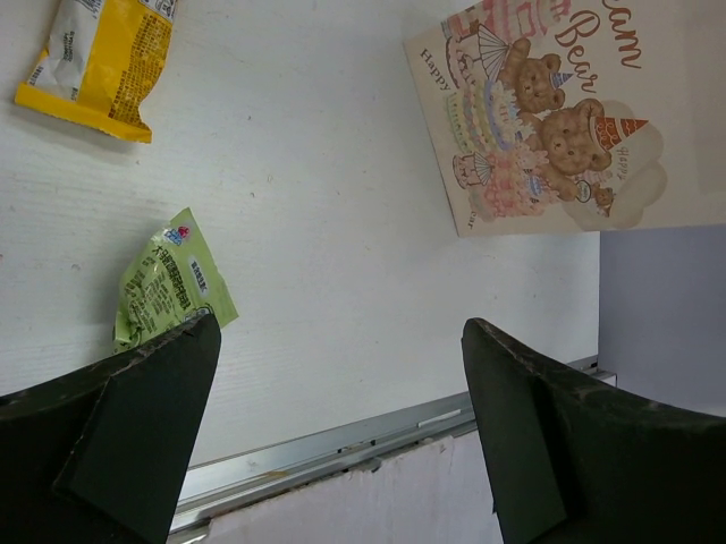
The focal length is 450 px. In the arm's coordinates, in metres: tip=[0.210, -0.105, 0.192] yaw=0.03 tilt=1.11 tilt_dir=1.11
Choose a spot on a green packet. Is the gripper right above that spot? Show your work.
Green packet: at (172, 283)
Where the gripper would land: (172, 310)
Gap right in the picture ≈ 0.000 m
Gap up in the picture ≈ 0.015 m
Picture right, in the arm's axes = (cos(yaw), sin(yaw)) = (cos(0.03), sin(0.03)) = (1.000, 0.030)
Picture up, in the arm's axes = (-sin(yaw), cos(yaw)) = (-0.030, 1.000)
Move = gap right * picture right + gap up * picture up = 0.000 * (1.000, 0.030) + 0.015 * (-0.030, 1.000) = (0.000, 0.015) m
New position = tip + move = (0.210, -0.105) + (0.000, 0.015) = (0.210, -0.090) m
Length of the move = sqrt(0.000^2 + 0.015^2) = 0.015 m
Lined up (within 0.02 m)? 0.015 < 0.02, so yes
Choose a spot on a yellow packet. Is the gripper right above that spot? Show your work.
Yellow packet: at (102, 61)
Where the gripper would land: (172, 310)
Gap right in the picture ≈ -0.039 m
Gap up in the picture ≈ 0.135 m
Picture right, in the arm's axes = (cos(yaw), sin(yaw)) = (cos(0.03), sin(0.03)) = (1.000, 0.030)
Picture up, in the arm's axes = (-sin(yaw), cos(yaw)) = (-0.030, 1.000)
Move = gap right * picture right + gap up * picture up = -0.039 * (1.000, 0.030) + 0.135 * (-0.030, 1.000) = (-0.043, 0.134) m
New position = tip + move = (0.210, -0.105) + (-0.043, 0.134) = (0.167, 0.029) m
Length of the move = sqrt((-0.043)^2 + 0.134^2) = 0.141 m
Lined up (within 0.02 m)? 0.141 >= 0.02, so no
